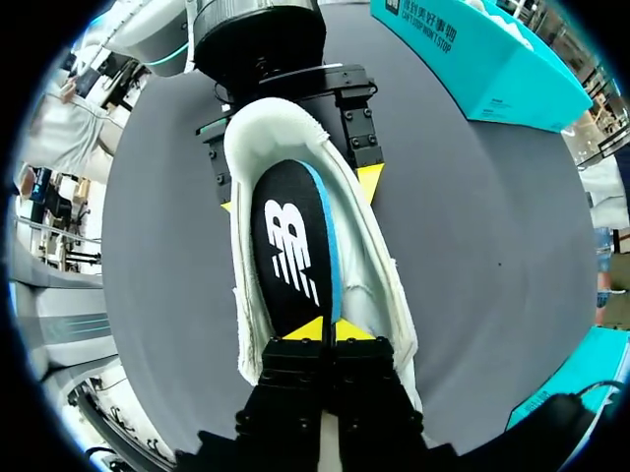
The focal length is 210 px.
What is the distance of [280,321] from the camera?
11.1 centimetres

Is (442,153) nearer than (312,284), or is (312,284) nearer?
(312,284)

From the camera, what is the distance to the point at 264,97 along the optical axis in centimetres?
11.0

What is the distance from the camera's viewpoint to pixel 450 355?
156 mm

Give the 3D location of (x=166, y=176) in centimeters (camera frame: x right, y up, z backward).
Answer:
(-22.4, 9.0, -20.7)

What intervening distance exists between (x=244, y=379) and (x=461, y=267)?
0.801ft

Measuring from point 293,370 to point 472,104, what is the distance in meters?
0.293

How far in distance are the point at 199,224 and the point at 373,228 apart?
0.187 meters

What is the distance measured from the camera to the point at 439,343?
159mm

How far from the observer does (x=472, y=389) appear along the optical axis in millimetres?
146

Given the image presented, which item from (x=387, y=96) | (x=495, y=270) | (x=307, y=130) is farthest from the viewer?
(x=387, y=96)

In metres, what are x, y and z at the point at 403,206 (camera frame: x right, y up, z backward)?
(0.065, 0.032, -0.177)

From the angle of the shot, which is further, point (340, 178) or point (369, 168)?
point (369, 168)

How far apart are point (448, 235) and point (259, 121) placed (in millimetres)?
176

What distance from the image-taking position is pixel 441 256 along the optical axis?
0.554 ft

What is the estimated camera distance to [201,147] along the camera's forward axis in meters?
0.206

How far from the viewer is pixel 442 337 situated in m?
0.159

